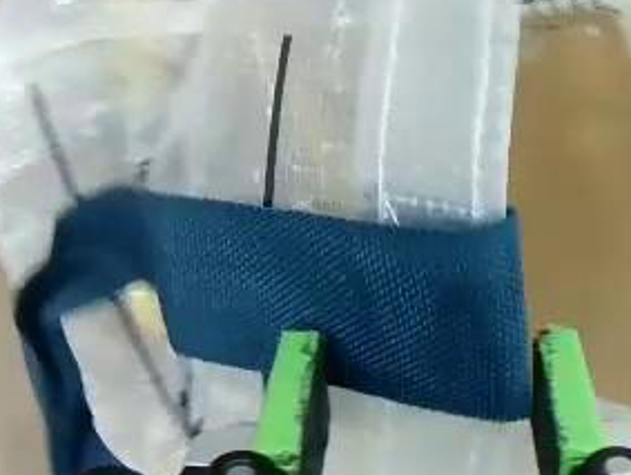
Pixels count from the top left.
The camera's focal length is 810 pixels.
Query: Out of the surface at (3, 400) and the surface at (478, 192), which one is the farther away?
[A] the surface at (478, 192) [B] the surface at (3, 400)
Result: B
Query: Of the navy handle at pixel (342, 297) and the surface at (25, 219), which is a longer way from the camera?
[A] the surface at (25, 219) [B] the navy handle at pixel (342, 297)
Result: A
Query: Estimate the camera's range to the surface at (261, 250).
[A] 0.151 meters [B] 0.041 meters [C] 0.079 meters [D] 0.290 meters
Result: A
Query: Could you estimate how far the surface at (308, 382) is from the camera?
[A] 0.199 meters [B] 0.297 meters [C] 0.134 meters [D] 0.090 meters
Result: C
Query: Depth estimate for the surface at (482, 177), please.
[A] 0.131 meters [B] 0.073 meters
Result: A
